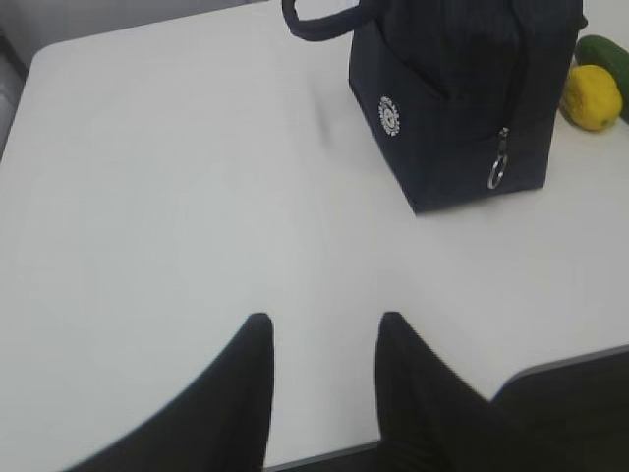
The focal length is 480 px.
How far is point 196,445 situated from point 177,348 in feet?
1.103

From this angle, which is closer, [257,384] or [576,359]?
[257,384]

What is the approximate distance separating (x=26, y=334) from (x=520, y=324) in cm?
39.7

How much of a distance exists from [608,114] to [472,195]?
0.522ft

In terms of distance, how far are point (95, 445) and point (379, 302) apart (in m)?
0.231

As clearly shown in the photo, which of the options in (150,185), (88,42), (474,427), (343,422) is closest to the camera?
(474,427)

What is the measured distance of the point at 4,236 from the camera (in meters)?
0.479

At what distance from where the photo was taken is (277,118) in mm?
535

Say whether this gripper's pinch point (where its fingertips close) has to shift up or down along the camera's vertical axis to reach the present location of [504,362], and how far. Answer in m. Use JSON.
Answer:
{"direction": "down", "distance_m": 0.066}

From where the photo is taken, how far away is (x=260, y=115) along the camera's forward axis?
21.33 inches

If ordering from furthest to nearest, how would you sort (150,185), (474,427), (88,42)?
1. (88,42)
2. (150,185)
3. (474,427)

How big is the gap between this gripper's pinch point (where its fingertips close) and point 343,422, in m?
0.239

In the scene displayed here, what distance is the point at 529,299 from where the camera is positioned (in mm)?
371

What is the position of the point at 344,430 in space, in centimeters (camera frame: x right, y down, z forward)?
(2.0, 14.3, 33.2)

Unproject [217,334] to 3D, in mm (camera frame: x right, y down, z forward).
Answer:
(-77, 92, 386)

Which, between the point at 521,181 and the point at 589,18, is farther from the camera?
the point at 589,18

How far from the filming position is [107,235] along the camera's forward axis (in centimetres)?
46.3

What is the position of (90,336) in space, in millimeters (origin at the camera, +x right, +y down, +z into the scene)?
(-184, 96, 399)

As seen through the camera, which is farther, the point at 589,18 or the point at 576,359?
the point at 589,18

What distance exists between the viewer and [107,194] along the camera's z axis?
0.497 meters

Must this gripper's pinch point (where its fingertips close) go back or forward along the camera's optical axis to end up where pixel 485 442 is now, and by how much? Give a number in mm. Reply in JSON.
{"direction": "back", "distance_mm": 52}

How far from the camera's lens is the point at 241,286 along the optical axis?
41.0 centimetres

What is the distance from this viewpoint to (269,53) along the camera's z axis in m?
0.611

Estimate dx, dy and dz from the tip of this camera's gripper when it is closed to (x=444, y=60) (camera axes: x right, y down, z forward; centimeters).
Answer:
(8.3, -14.0, 20.0)

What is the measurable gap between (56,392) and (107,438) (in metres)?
0.061

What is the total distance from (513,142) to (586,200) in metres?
0.108

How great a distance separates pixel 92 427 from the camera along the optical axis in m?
0.355
